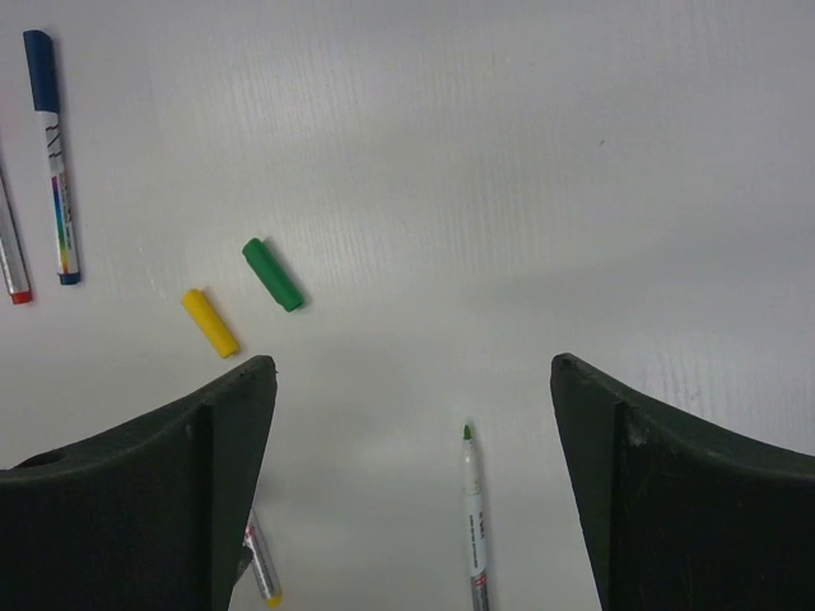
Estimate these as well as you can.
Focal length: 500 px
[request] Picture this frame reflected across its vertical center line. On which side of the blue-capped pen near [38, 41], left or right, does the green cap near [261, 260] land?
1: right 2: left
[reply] 2
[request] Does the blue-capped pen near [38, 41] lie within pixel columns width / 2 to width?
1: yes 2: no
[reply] 2
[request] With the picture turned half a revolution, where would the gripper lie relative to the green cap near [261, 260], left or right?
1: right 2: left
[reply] 2
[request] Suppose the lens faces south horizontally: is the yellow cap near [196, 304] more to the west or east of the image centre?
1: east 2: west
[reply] 1
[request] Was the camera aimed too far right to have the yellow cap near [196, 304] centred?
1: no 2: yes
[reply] 2
